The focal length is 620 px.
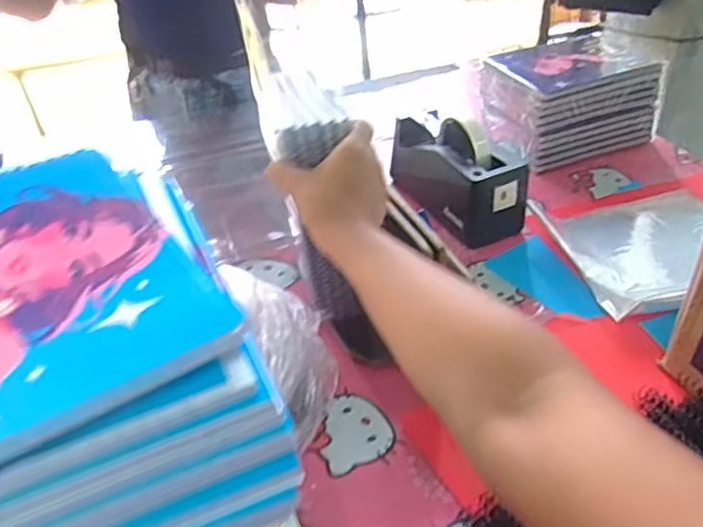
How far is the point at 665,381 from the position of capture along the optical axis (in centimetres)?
52.8

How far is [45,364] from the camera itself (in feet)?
0.599

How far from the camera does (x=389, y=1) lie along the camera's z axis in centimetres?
173.2

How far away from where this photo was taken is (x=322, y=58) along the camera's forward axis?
172.4cm

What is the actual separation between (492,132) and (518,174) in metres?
0.256

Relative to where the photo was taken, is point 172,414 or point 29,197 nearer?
point 172,414

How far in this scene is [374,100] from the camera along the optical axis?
3.625 feet

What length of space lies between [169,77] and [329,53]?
73.1 centimetres

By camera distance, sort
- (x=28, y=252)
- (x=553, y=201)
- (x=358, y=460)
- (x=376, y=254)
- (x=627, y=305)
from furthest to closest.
(x=553, y=201), (x=627, y=305), (x=358, y=460), (x=376, y=254), (x=28, y=252)

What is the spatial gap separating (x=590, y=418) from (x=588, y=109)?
645 mm

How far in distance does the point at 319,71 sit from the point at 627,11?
0.933 meters

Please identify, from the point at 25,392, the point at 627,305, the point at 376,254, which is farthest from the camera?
the point at 627,305

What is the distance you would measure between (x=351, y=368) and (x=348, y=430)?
0.072m

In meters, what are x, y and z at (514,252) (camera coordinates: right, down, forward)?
(0.189, -0.012, 0.704)

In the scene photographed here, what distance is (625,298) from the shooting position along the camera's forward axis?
58.1cm

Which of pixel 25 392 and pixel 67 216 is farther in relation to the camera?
pixel 67 216

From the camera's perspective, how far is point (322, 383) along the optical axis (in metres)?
0.540

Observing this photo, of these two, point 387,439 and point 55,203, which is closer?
point 55,203

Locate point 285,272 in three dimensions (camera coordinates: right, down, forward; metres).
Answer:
(-0.072, 0.012, 0.714)

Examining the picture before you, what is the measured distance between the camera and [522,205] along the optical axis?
28.31 inches

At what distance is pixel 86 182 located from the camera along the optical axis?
26.1cm

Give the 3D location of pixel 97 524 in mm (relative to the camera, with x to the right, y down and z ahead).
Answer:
(-72, 75, 182)

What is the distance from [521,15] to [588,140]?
1.183 meters
